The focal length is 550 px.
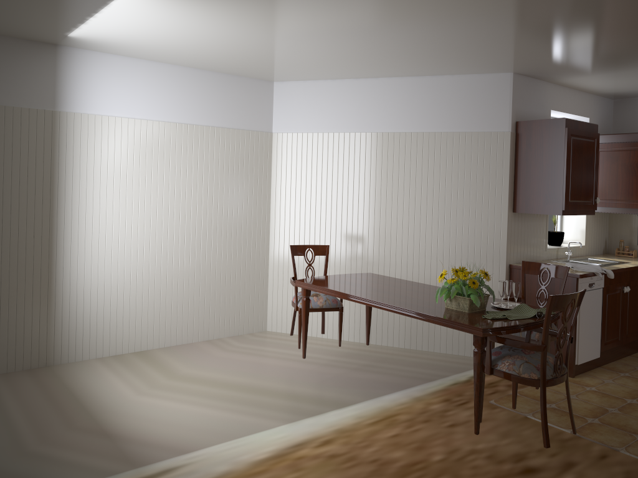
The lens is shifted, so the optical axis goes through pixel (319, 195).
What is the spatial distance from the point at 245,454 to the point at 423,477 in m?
0.93

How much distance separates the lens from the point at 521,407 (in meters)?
3.65

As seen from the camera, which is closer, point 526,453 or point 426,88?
point 526,453

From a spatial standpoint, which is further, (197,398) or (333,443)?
(197,398)

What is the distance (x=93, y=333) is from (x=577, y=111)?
15.8 feet

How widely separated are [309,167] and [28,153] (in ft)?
7.81

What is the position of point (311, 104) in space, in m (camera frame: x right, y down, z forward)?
(-0.07, -0.87, 5.28)

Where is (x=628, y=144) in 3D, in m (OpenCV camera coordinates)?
(2.96, -0.49, 5.27)

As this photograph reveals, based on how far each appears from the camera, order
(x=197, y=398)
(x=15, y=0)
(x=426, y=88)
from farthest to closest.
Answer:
(x=426, y=88)
(x=197, y=398)
(x=15, y=0)

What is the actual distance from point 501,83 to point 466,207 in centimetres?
110

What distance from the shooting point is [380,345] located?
5.03 m

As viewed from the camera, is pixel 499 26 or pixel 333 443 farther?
pixel 499 26

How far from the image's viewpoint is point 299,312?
4143 mm

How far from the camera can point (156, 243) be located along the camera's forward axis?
4705mm

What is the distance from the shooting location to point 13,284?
4038 millimetres

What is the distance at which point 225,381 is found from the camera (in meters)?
4.00

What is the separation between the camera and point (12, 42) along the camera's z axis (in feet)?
13.1

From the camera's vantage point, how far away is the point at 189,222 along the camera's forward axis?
16.0ft

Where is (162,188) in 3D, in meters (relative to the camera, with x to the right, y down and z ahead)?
(-1.34, -0.05, 4.72)

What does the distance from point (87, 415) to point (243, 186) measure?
2447 mm

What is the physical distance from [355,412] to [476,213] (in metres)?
2.08

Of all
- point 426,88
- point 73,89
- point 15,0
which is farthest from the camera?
point 426,88

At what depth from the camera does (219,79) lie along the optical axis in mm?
5038
